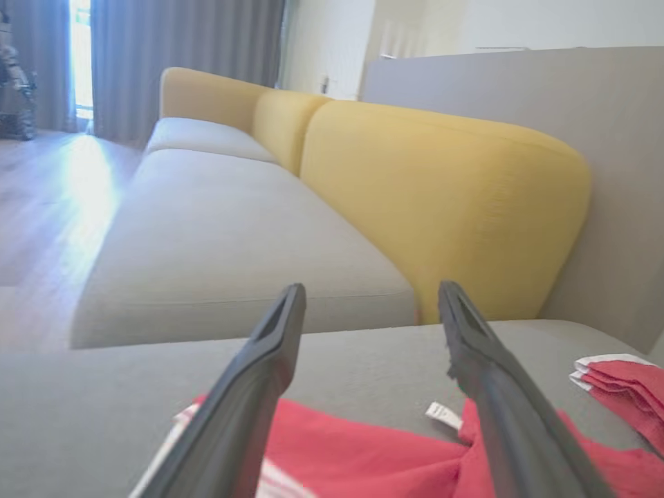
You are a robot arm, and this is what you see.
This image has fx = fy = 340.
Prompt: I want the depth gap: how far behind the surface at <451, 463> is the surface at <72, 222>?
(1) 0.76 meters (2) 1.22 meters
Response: (2)

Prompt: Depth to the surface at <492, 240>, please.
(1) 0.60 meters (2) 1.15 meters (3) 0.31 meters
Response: (1)

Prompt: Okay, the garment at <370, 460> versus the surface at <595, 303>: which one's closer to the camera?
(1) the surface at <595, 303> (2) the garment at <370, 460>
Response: (2)

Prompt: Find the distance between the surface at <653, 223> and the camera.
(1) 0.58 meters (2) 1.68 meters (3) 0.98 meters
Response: (1)

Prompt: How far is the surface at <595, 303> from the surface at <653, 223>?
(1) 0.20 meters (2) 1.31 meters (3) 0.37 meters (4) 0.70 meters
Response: (1)

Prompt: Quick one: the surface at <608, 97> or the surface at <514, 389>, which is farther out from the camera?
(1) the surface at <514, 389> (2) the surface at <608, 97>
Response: (2)

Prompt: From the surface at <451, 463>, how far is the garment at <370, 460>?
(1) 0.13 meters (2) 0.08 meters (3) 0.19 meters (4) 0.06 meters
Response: (4)

